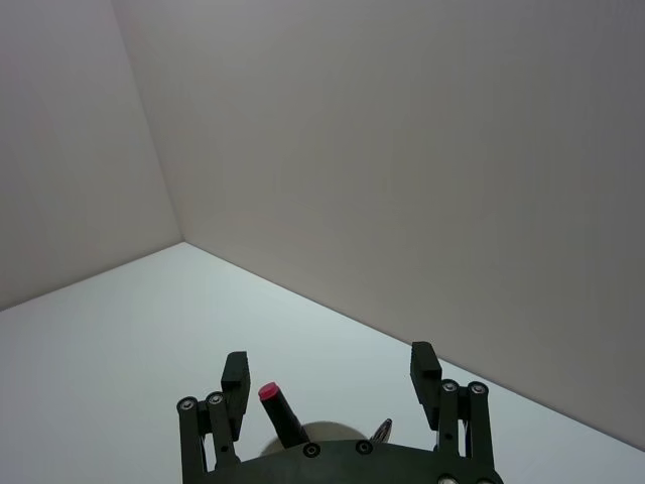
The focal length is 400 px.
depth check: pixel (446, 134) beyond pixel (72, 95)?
no

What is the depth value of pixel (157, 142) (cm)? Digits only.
86.2

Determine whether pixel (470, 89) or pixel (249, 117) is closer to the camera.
pixel (470, 89)

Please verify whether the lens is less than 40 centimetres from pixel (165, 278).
no

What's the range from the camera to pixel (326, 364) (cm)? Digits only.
50.3

